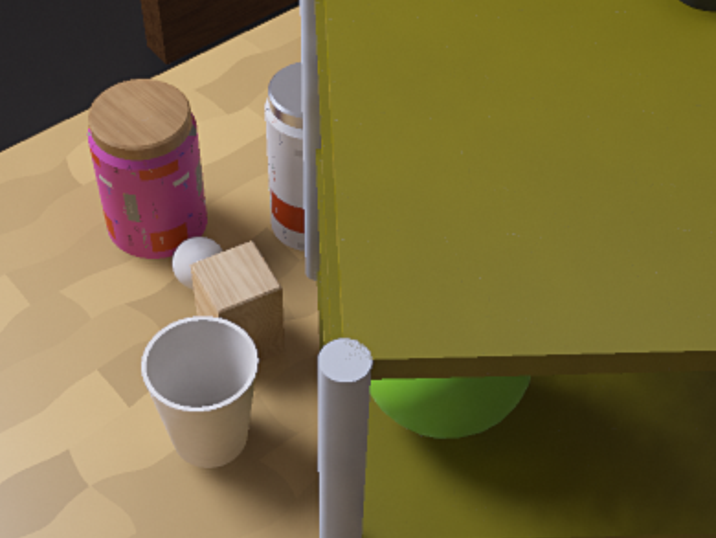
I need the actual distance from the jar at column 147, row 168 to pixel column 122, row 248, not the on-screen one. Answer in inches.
About 4.2in.
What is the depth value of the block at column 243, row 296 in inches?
About 33.5in.
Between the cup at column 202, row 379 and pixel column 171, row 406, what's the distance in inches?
About 3.5in.
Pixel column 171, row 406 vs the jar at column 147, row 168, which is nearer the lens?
Pixel column 171, row 406.
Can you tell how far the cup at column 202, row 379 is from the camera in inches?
About 34.0in.
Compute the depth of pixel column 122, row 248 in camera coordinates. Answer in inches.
About 38.3in.
